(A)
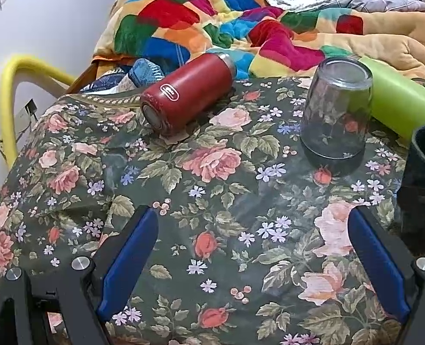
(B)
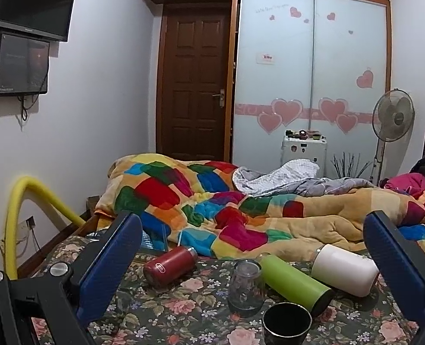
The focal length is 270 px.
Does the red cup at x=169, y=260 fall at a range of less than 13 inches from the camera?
no
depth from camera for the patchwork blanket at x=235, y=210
38.7 inches
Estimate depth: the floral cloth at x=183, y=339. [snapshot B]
15.7 inches
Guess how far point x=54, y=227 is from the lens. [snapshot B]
57.9 inches
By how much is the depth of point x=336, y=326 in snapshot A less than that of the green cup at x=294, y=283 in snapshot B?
11.9 inches
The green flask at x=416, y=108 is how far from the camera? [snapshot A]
7.8 inches
